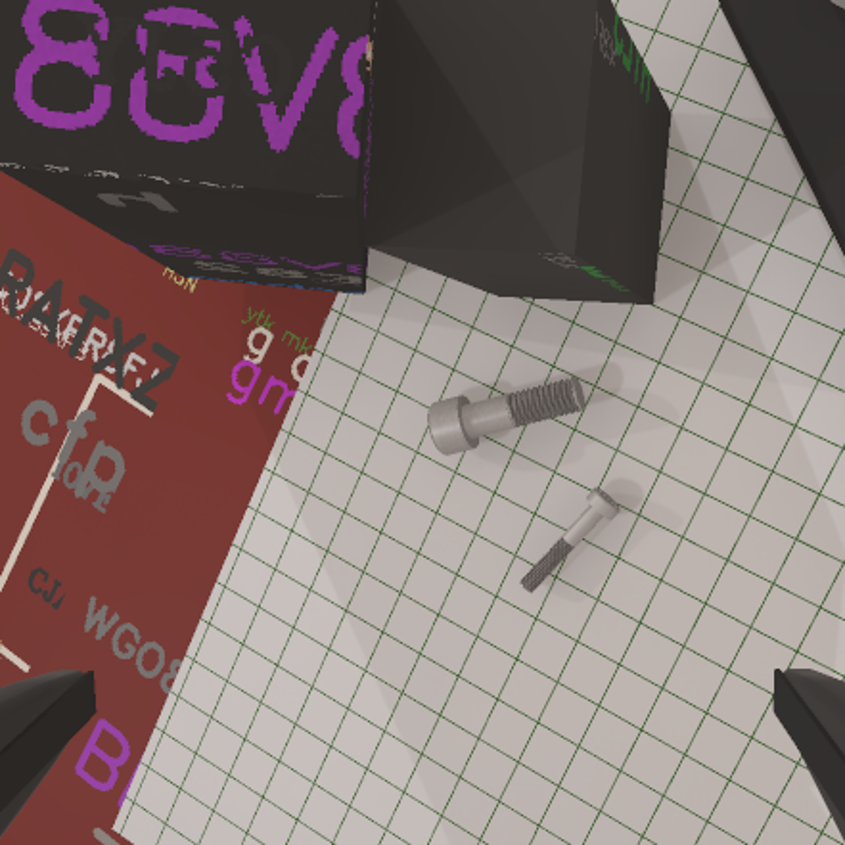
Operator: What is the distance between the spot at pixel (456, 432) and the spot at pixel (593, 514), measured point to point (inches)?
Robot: Approximately 1.4 inches
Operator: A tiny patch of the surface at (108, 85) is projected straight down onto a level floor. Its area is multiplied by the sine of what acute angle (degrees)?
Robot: Approximately 65 deg
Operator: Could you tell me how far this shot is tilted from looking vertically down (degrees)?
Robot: Approximately 22 deg
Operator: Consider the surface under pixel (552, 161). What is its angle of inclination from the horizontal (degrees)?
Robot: Approximately 0 deg
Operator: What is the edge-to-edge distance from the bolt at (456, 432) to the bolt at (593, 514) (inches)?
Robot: Approximately 0.7 inches
